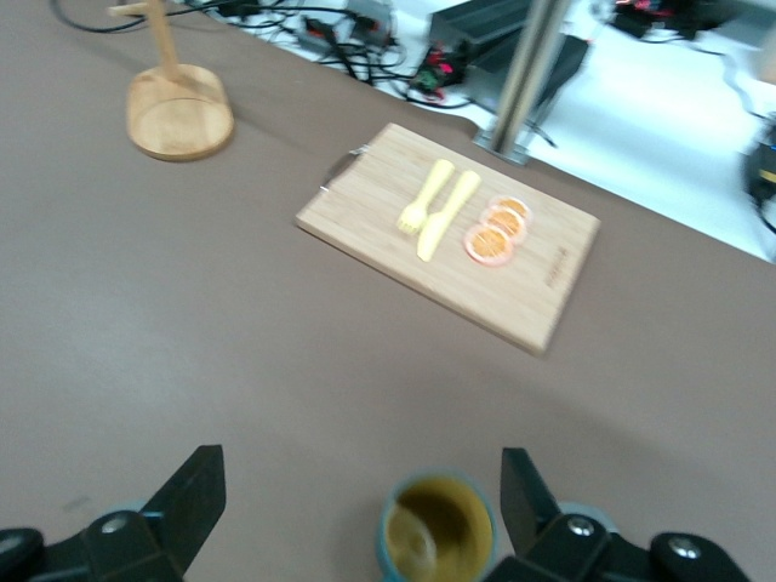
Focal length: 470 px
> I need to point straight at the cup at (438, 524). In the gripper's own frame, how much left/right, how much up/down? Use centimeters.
right 4.7cm, down 13.6cm
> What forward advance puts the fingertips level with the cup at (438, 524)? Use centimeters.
approximately 19.5cm
